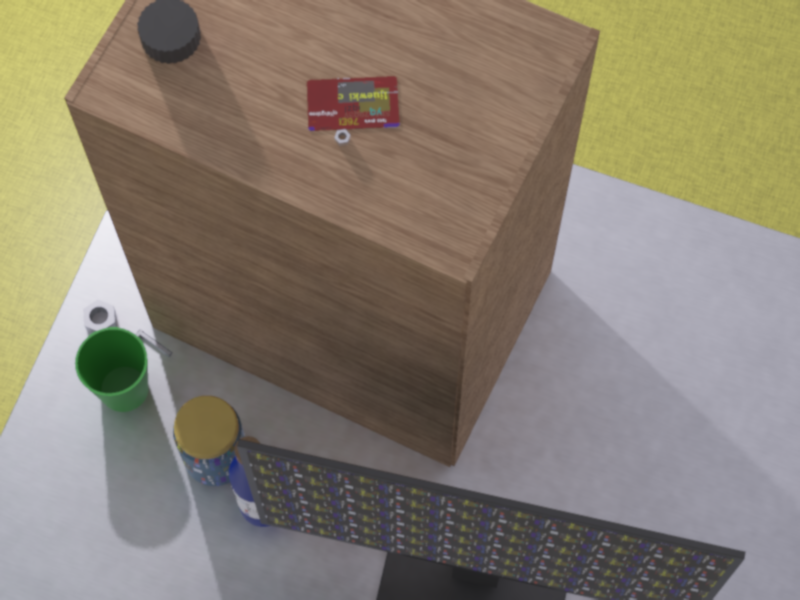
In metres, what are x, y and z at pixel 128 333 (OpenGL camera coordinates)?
(-0.327, -0.040, -2.124)

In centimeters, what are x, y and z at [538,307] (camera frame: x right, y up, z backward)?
(17.6, -1.0, -224.5)

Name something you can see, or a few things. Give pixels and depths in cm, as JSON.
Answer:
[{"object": "hex key", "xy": [153, 342], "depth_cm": 222.2}, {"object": "nut", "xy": [96, 309], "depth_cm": 223.3}]

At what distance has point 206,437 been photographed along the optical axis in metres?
2.053

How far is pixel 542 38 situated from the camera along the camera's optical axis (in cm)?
169.1

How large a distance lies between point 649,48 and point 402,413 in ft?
4.128

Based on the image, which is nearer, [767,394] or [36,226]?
[767,394]

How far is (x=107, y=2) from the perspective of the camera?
3.127m

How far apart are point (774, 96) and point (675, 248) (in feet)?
2.896

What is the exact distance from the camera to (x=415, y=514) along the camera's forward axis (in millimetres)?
1826

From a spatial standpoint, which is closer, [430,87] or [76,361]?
[430,87]

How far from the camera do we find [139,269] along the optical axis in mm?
2038

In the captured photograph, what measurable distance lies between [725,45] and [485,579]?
4.467 ft

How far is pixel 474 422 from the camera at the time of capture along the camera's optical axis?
7.114 ft

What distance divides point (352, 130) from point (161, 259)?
0.396m

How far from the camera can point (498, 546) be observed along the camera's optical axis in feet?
6.141

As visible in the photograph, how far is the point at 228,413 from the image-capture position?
2063 millimetres

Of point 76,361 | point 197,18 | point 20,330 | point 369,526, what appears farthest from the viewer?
point 20,330
